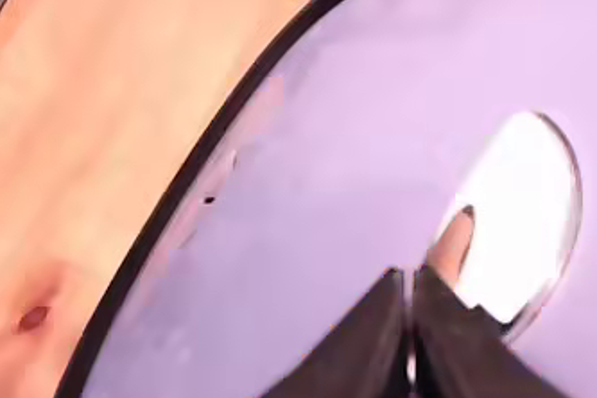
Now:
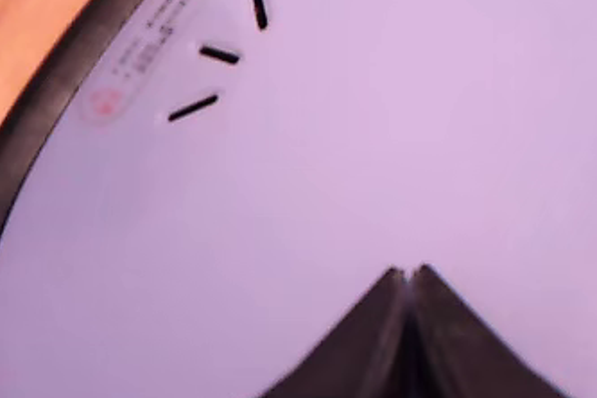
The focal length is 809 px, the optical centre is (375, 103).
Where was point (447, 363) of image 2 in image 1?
on the gripper
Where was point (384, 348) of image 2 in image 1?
on the gripper
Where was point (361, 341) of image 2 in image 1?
on the gripper
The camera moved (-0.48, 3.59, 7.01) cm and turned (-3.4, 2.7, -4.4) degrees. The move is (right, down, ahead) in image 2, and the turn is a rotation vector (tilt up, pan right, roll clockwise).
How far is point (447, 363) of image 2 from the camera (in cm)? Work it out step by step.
Match in image 1: it moves with the camera, so can't triangulate
Depth by eye ≈ 9.7 cm
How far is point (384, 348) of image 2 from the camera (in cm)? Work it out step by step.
Match in image 1: it moves with the camera, so can't triangulate
Depth by eye ≈ 10.2 cm
